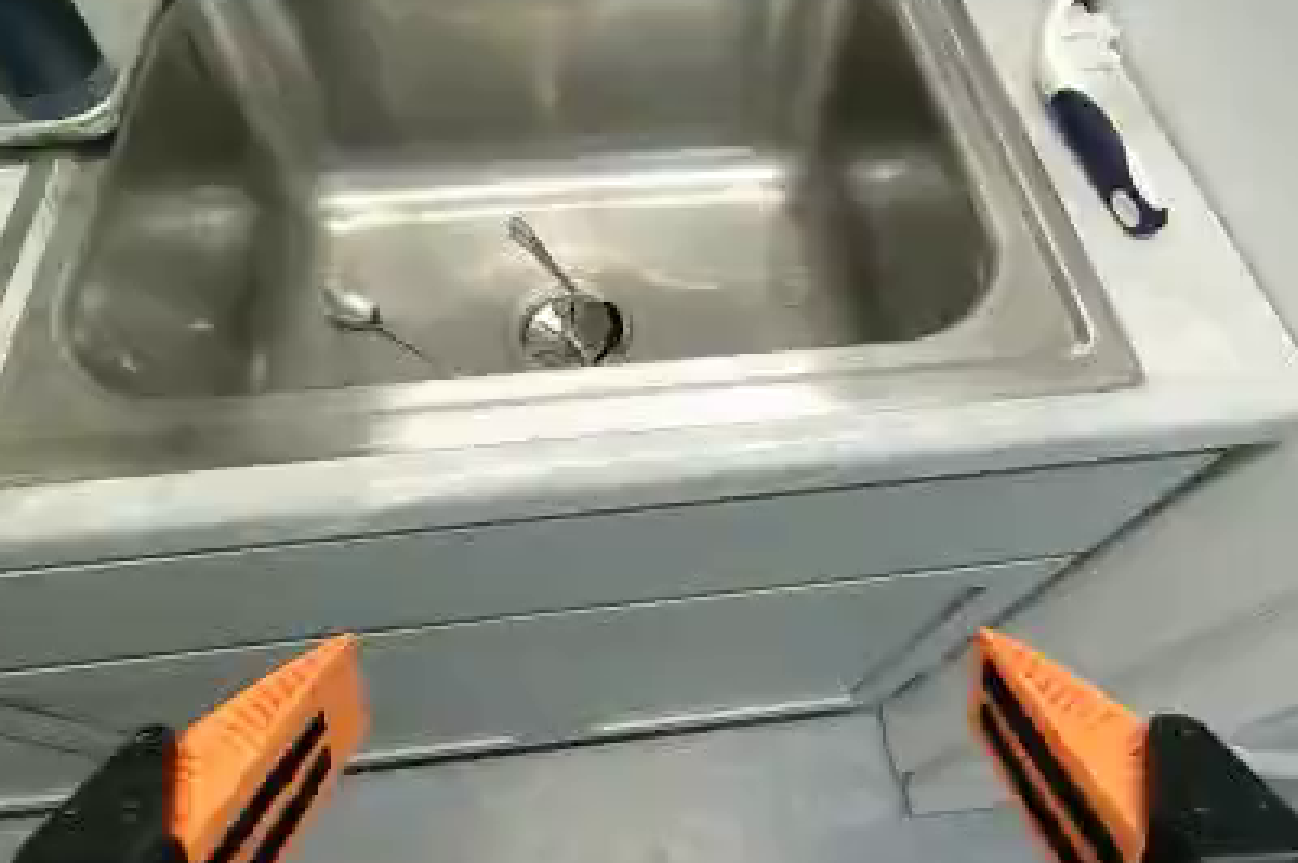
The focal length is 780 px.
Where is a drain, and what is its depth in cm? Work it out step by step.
Location: (569, 329)
Endpoints: (520, 327), (627, 327)
Apparent size = 627 - 520 = 107 px
Real size ~ 9.5 cm
Depth = focal length * real size / apparent size = 780 * 9.5 / 107 = 69.3 cm
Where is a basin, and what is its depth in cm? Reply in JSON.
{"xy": [747, 134], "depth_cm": 73.2}
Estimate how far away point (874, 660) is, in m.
0.838
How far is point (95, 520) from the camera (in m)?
0.366
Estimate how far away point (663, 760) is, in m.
1.107
